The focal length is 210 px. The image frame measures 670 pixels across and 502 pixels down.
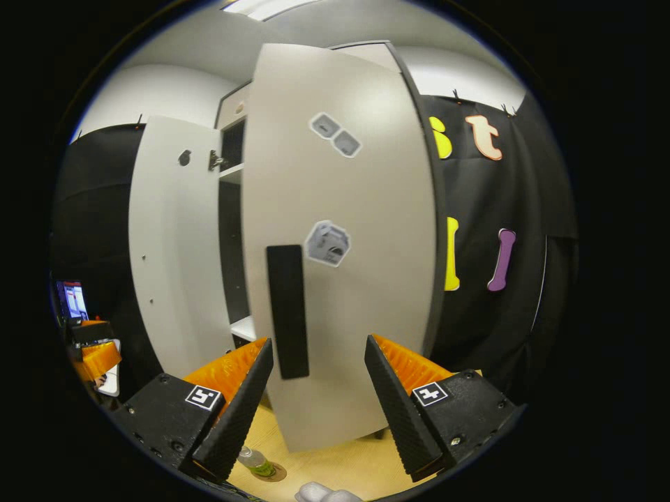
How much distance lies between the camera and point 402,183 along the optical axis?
0.910 feet

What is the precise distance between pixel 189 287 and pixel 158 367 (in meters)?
0.25

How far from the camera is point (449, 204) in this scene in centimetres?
74.4

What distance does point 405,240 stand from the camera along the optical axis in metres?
0.29

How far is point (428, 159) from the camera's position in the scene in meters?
0.27

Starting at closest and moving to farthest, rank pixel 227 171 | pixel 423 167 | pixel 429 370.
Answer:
pixel 429 370 → pixel 423 167 → pixel 227 171

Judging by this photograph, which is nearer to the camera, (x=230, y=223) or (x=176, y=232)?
(x=176, y=232)

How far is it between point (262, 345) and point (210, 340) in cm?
44.1

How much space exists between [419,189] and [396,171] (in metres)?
0.04

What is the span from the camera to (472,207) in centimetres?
70.9

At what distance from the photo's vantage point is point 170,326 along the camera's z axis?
0.33m

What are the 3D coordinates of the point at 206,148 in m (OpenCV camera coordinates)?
(-0.316, -0.316, 0.400)

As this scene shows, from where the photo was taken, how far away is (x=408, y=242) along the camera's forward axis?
0.945 feet

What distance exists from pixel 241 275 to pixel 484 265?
3.021 ft

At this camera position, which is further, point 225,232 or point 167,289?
point 225,232

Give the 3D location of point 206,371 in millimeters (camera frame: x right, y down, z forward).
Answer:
(-69, 74, 80)

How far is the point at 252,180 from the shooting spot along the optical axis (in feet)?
0.67

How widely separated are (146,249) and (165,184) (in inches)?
6.54

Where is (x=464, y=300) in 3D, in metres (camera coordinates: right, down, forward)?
(0.577, 0.228, 0.762)

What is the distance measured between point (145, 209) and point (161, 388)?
0.42 meters

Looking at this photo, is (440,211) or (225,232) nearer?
(440,211)

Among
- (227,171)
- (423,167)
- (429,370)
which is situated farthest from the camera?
(227,171)

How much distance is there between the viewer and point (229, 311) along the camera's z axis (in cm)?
50.4
